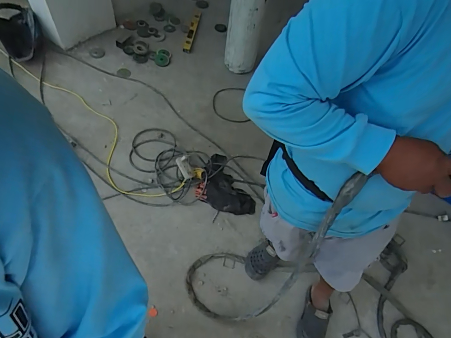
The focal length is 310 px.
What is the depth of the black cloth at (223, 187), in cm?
167.5
